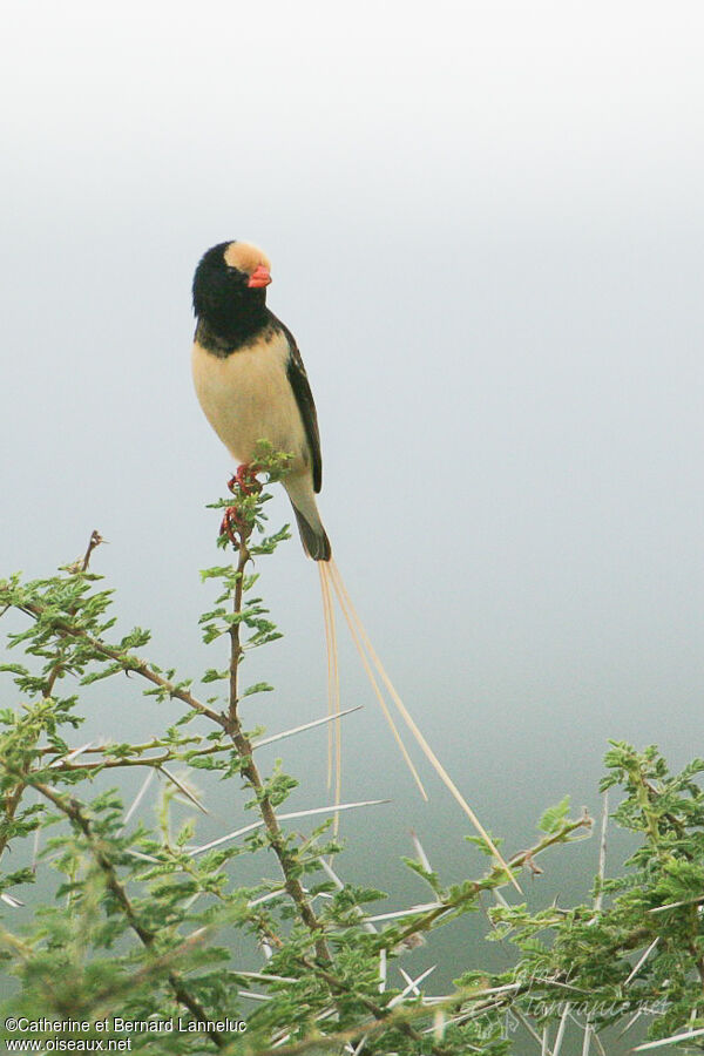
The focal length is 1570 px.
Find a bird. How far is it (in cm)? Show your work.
Location: (285, 418)
Edges: (205, 254), (515, 882)
Apparent size = √((515 - 205)² + (882 - 254)²) = 700 px
Real size ≈ 24.0 cm
Distance = focal length · real size / apparent size = 1570 · 24.0 / 700 = 53.8 cm
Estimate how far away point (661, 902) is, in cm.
34.2
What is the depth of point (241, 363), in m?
0.531
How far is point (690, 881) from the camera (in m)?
0.335
